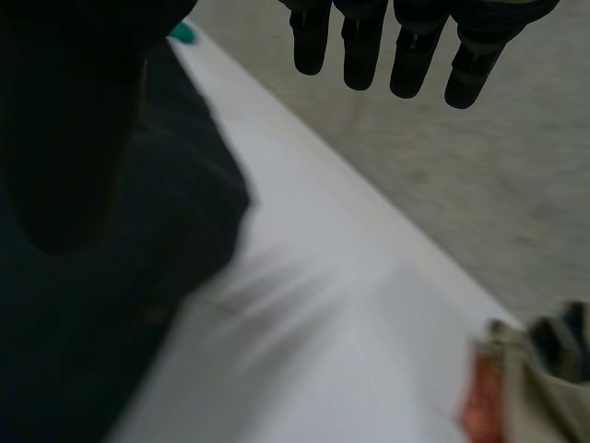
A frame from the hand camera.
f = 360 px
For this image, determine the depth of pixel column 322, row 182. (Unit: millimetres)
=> Roughly 568 millimeters.
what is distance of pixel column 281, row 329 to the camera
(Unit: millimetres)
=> 285 millimeters.
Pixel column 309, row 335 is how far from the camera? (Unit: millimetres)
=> It's about 297 millimeters away.
